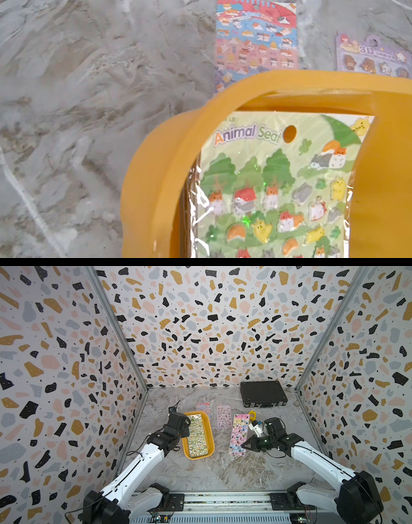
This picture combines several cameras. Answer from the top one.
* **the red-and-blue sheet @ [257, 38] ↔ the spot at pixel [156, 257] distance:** 31.4 cm.
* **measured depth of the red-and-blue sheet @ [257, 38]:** 35.4 cm.
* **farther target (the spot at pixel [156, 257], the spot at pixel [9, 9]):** The spot at pixel [9, 9].
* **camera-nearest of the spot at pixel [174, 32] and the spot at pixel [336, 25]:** The spot at pixel [174, 32].
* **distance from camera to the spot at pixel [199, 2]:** 35.2 cm.
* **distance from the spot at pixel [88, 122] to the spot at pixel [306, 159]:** 19.4 cm.
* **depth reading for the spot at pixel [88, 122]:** 27.2 cm.
